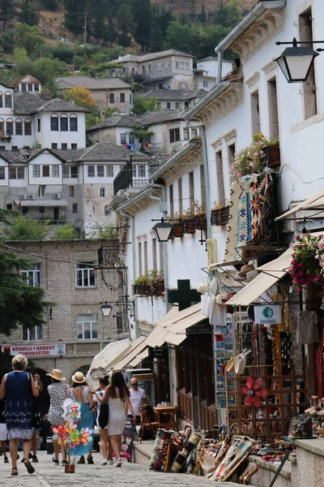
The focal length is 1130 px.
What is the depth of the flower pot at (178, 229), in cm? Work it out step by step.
Edges: (178, 222), (178, 237)
True span ≈ 35.3 cm
Span in pixels = 237 - 222 = 15 px
Depth = focal length × true span / span in pixels = 1130 × 35.3 / 15 = 2659.3 cm
